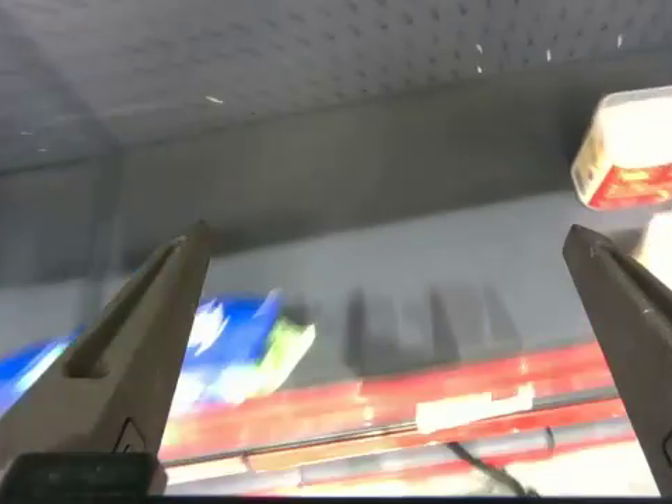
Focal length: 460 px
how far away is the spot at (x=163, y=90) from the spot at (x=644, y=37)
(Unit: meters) 0.503 m
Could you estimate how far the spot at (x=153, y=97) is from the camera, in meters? 0.485 m
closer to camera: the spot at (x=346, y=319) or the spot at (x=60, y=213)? The spot at (x=346, y=319)
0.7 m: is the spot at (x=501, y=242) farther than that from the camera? No
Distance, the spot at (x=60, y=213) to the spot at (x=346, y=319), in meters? 0.346 m
